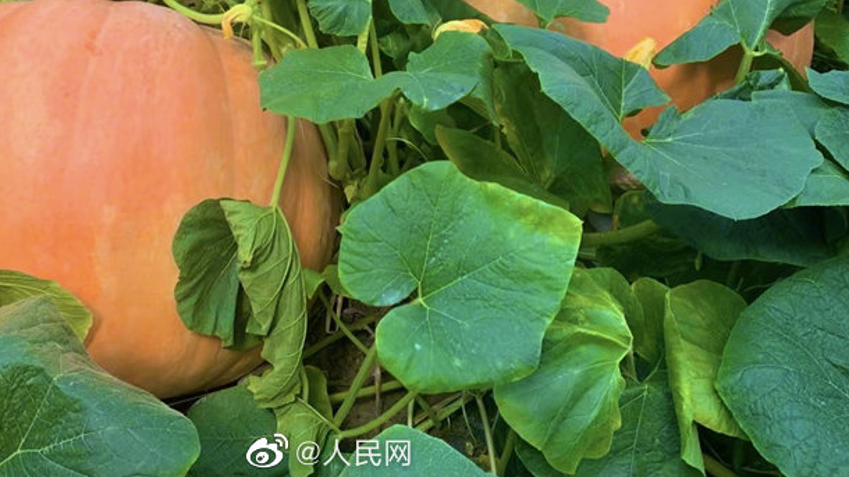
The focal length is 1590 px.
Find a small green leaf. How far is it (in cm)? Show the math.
Pixel: (457, 276)
Opposite edges: (351, 212), (543, 328)
Size in the image = sqrt((543 - 351)^2 + (328 - 212)^2) = 224 px
True size: about 22.5 cm
Distance = focal length * true size / size in the image = 1590 * 22.5 / 224 = 159.7 cm
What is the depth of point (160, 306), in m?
1.842
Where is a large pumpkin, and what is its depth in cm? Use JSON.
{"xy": [89, 163], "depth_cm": 184.1}
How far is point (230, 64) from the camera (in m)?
1.997
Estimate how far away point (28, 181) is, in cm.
183.7
